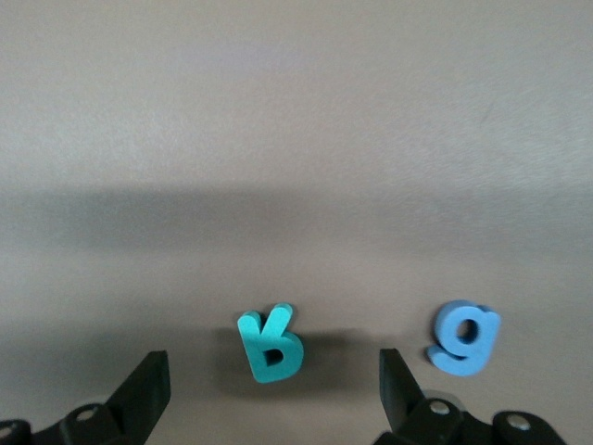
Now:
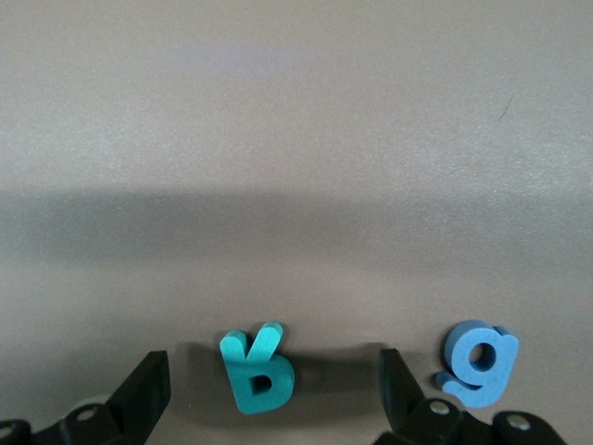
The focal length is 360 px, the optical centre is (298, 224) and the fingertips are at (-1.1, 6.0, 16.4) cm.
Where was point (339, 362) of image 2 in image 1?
[342, 338]
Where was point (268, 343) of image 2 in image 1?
[279, 321]
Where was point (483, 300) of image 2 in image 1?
[469, 282]
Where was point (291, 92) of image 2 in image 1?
[297, 100]
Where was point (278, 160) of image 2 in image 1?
[286, 161]
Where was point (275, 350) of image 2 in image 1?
[285, 327]
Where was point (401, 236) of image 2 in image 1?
[396, 227]
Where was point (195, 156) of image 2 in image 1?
[213, 158]
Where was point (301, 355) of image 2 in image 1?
[309, 331]
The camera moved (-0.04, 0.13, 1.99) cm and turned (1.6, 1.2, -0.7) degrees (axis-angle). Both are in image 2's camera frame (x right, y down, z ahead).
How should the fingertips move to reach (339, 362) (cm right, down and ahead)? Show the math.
In image 1: (342, 338)
Lens distortion: small
With the camera's turn undone = (342, 338) rotated by (-1.6, -1.2, 0.7) degrees = (333, 349)
Parallax in y = 349 - 362 = -13 px
Pixels from centre = 349 - 224 = 125 px
Depth = (focal length * move down - pixels from centre * move ahead) / parallax = (360 * 0.13 - 125 * 1.99) / (-13) = (46.8 - 248.75) / (-13) = -201.95 / (-13) = 15.5 cm
Right of the camera = (x - centre x) * depth / focal length = (339 - 298) * 15.5 / 360 = 1.8 cm
Down from the camera = (y - centre y) * depth / focal length = (362 - 224) * 15.5 / 360 = 5.9 cm
Offset = (right, down, depth) - fingertips = (1.8, 5.9, 15.5) - (-1.1, 6.0, 16.4) = (2.9, -0.1, -0.9) cm
Between the fingers? maybe
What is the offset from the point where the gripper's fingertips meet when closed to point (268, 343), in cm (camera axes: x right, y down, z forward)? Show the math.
In image 1: (279, 321)
Lens distortion: small
With the camera's turn undone = (279, 321) rotated by (-1.6, -1.2, 0.7) degrees = (270, 332)
Parallax in y = 332 - 343 = -11 px
Pixels from centre = 332 - 224 = 108 px
Depth = (focal length * move down - pixels from centre * move ahead) / parallax = (360 * 0.13 - 108 * 1.99) / (-11) = (46.8 - 214.92) / (-11) = -168.12 / (-11) = 15.3 cm
Right of the camera = (x - centre x) * depth / focal length = (268 - 298) * 15.3 / 360 = -1.3 cm
Down from the camera = (y - centre y) * depth / focal length = (343 - 224) * 15.3 / 360 = 5.1 cm
Offset = (right, down, depth) - fingertips = (-1.3, 5.1, 15.3) - (-1.1, 6.0, 16.4) = (-0.2, -0.9, -1.1) cm
Between the fingers? yes
